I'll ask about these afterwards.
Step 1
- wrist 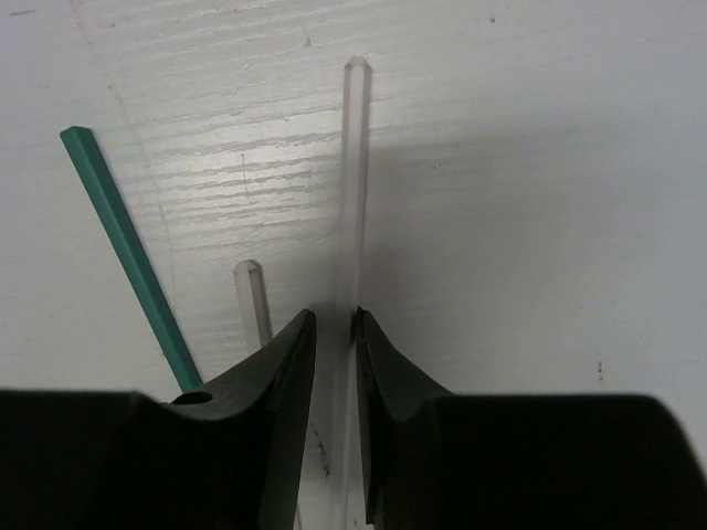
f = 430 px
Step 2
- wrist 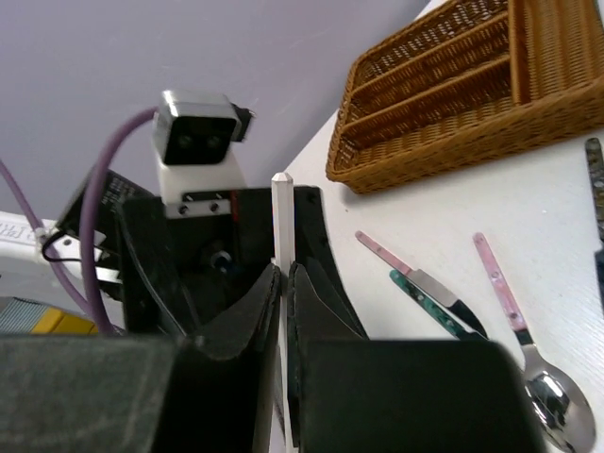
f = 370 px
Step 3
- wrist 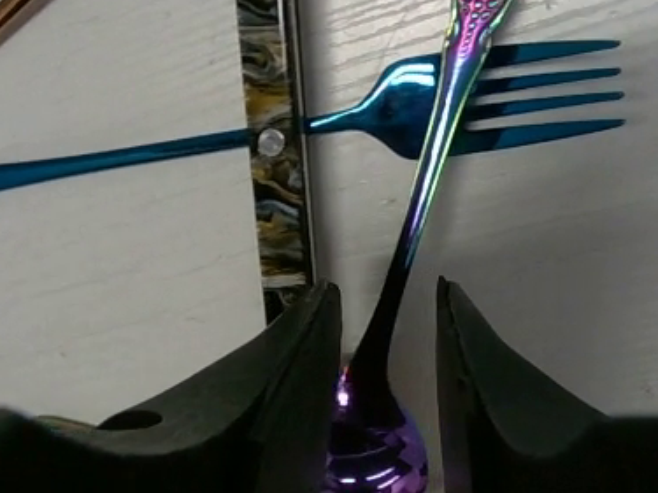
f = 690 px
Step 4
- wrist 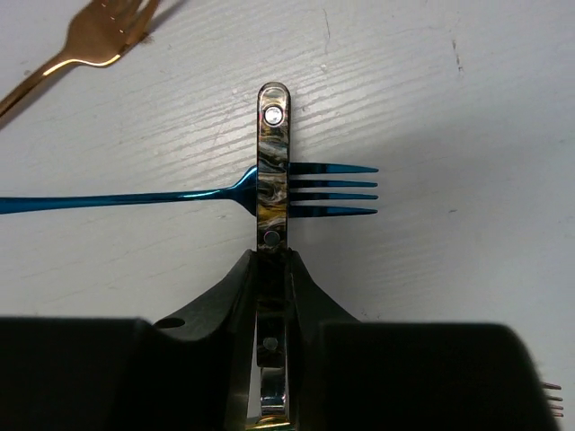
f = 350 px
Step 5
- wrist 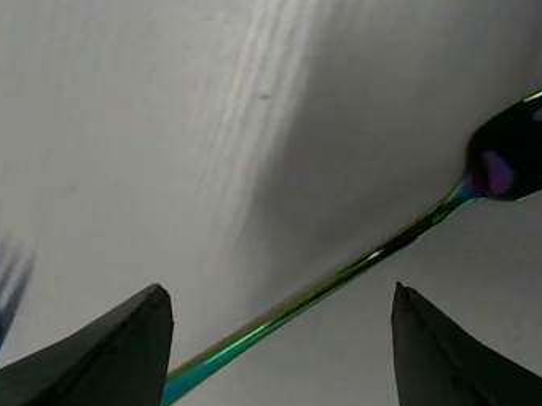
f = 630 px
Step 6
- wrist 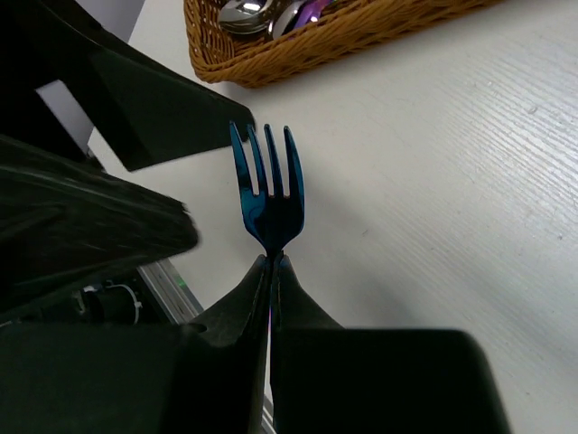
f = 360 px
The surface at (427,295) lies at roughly 283 millimeters from the camera.
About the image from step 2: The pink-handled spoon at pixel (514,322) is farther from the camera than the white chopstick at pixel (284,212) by 201 millimeters.
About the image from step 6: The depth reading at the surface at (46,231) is 102 millimeters.
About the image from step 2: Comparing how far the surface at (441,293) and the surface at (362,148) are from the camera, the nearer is the surface at (441,293).
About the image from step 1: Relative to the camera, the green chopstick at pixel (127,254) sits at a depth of 143 millimeters.
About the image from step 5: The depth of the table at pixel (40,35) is 179 millimeters.
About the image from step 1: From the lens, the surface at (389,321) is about 151 millimeters away.
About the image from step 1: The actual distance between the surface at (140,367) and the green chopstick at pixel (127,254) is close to 41 millimeters.
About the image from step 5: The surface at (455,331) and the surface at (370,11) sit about 84 millimeters from each other.
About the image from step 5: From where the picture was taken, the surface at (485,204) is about 166 millimeters away.
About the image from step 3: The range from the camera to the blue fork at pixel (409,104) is 158 millimeters.
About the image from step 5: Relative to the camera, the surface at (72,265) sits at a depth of 207 millimeters.
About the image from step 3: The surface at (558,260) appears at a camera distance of 158 millimeters.
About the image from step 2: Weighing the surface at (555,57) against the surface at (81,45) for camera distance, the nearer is the surface at (555,57).
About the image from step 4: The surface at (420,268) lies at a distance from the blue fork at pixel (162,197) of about 119 millimeters.
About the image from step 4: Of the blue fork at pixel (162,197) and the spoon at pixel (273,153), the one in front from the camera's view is the spoon.
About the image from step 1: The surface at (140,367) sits 153 millimeters from the camera.
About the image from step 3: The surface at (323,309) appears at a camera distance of 128 millimeters.
